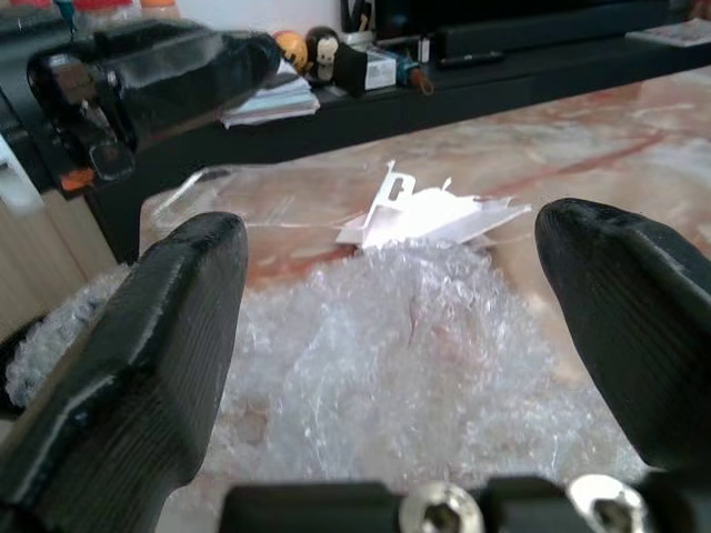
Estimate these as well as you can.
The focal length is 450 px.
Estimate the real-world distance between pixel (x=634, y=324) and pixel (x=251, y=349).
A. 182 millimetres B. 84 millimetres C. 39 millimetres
A.
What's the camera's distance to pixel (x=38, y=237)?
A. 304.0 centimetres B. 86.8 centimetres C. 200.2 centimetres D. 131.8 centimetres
B.
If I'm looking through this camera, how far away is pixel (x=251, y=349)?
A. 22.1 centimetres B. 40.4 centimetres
A.
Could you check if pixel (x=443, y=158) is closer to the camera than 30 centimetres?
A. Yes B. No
B.
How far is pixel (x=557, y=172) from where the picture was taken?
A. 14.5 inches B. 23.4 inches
A.
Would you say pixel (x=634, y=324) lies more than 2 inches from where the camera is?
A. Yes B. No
A.
